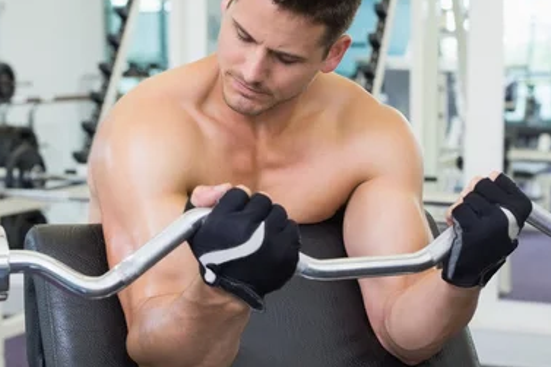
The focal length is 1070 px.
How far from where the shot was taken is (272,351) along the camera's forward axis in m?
1.55

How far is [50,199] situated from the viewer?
386 cm

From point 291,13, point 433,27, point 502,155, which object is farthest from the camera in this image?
point 433,27

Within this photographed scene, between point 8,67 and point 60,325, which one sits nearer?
point 60,325

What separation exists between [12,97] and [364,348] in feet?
13.5

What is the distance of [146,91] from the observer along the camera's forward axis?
5.37 feet

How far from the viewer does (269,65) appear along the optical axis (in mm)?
1504

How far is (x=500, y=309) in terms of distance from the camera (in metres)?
4.32

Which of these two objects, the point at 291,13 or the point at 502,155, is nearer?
the point at 291,13

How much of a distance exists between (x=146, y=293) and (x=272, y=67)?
0.36 metres

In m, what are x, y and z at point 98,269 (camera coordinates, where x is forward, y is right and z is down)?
(1.56, -0.26, 0.13)

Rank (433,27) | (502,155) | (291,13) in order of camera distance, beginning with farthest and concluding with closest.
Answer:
(433,27) → (502,155) → (291,13)

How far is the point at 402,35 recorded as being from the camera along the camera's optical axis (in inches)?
284

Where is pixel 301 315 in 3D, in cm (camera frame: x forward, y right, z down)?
(158, 4, 19)

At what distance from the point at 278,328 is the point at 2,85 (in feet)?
13.1

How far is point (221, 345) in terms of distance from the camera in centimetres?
139

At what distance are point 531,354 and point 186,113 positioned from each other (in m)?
2.86

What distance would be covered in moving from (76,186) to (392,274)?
3.03 meters

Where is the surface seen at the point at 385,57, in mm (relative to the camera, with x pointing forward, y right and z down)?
(4928, 503, -577)

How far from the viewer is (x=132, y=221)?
58.9 inches

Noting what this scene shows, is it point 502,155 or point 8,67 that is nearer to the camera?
point 502,155

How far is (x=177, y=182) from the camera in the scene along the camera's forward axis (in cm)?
154

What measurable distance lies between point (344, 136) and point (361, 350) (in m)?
0.34
